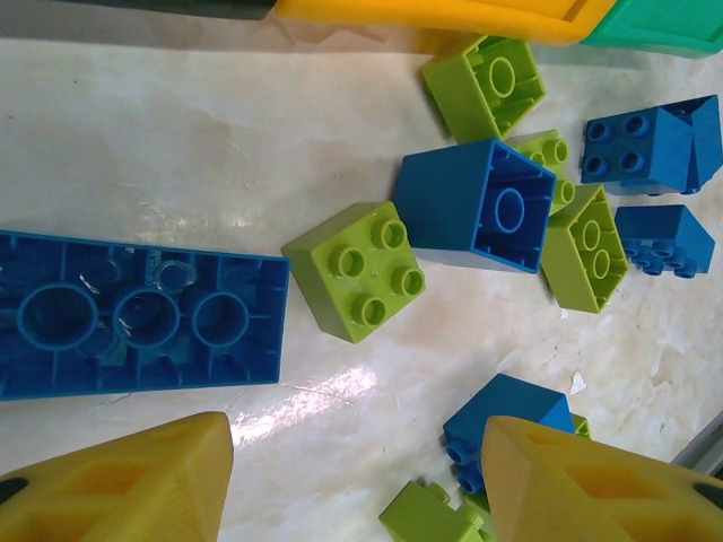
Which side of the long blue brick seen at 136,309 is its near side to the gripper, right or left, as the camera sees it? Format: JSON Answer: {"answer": "right"}
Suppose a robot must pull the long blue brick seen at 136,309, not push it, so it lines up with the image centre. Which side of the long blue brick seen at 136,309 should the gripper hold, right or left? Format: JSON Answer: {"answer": "right"}
